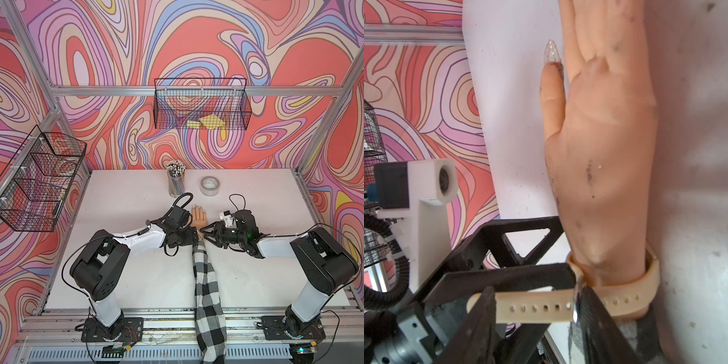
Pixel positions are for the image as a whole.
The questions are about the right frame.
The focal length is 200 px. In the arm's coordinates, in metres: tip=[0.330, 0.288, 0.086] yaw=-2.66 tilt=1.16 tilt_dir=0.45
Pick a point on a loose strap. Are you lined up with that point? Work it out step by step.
Loose strap: pixel (531, 307)
Where the gripper would land, going straight down: (607, 271)
Offset right in the image: about -0.006 m
Offset up in the image: about -0.012 m
Image right, in the arm's axes = (cos(yaw), sin(yaw)) = (cos(-2.66), sin(-2.66)) = (-0.886, -0.463)
Image up, in the arm's axes = (-sin(yaw), cos(yaw)) = (0.463, -0.886)
Move = offset right * image right + offset up * image up = -0.006 * (-0.886, -0.463) + (-0.012) * (0.463, -0.886) = (0.000, 0.013) m
Target = tip + move = (0.330, 0.288) + (0.000, 0.013) = (0.330, 0.301) m
Length of the move = sqrt(0.000^2 + 0.013^2) = 0.013 m
Lined up (within 0.02 m)? 0.013 < 0.02, so yes
